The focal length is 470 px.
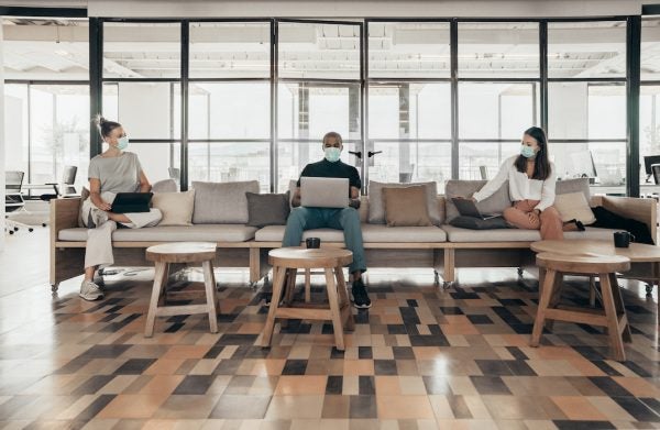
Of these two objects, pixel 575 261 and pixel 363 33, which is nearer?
pixel 575 261

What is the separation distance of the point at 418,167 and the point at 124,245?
430cm

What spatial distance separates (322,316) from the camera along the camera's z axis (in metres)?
2.51

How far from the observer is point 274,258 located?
8.35 ft

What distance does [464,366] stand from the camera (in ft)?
7.32

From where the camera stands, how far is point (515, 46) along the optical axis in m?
6.33

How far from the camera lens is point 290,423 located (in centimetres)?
167

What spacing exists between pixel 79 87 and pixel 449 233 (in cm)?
1152

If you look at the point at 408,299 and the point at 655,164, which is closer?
the point at 408,299

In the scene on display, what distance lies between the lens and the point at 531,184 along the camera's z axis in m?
4.10

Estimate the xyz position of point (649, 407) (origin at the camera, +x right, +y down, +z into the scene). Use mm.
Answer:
(1205, 726, 1790)

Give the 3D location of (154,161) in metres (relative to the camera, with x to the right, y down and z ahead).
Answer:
(-2.33, -0.72, 6.30)

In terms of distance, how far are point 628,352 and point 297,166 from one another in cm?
427

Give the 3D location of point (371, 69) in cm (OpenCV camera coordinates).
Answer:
(83, -294, 960)

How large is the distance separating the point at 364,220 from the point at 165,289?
6.80 ft

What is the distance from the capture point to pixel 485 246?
3.96m

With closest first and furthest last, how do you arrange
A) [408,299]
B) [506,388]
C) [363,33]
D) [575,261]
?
1. [506,388]
2. [575,261]
3. [408,299]
4. [363,33]

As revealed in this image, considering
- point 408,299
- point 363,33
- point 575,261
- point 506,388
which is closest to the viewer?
point 506,388

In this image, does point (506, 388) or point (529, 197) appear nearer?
point (506, 388)

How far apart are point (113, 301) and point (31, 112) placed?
34.4 feet

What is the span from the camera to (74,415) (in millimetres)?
1743

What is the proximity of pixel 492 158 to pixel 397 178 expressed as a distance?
1.49m

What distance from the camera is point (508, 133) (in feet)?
21.4
